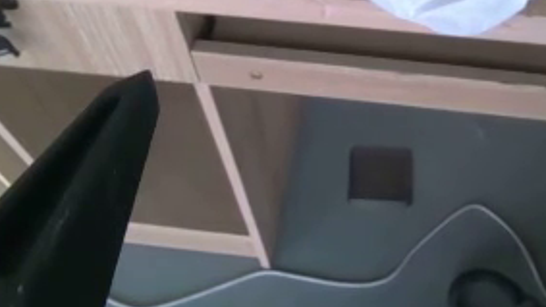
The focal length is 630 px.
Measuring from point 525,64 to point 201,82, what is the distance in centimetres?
29.2

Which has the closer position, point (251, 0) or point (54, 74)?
point (251, 0)

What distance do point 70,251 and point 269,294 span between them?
0.993m

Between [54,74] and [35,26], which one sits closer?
[35,26]

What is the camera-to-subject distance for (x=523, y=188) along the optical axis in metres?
1.098

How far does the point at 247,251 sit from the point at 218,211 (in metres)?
0.102

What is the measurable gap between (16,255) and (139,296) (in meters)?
1.036

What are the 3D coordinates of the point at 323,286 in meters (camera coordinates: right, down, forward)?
(0.086, 0.220, 1.061)

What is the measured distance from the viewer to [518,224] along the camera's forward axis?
41.97 inches

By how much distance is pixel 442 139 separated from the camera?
1167 mm

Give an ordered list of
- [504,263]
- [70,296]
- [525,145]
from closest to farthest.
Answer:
1. [70,296]
2. [504,263]
3. [525,145]

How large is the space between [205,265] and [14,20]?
0.633 metres

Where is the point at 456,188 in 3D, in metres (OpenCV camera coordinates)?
(0.329, 0.064, 1.114)

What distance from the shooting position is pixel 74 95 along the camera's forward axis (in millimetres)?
923

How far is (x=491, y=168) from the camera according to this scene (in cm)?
112.5

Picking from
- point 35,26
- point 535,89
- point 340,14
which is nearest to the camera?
point 340,14

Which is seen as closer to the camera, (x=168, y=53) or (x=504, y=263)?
(x=168, y=53)

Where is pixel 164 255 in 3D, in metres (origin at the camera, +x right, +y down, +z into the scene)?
(-0.179, 0.175, 1.123)

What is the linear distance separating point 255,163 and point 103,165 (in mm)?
762

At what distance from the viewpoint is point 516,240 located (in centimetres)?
105.3

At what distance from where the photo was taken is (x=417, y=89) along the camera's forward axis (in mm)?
545

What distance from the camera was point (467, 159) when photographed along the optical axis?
1.140m

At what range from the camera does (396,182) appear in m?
1.135
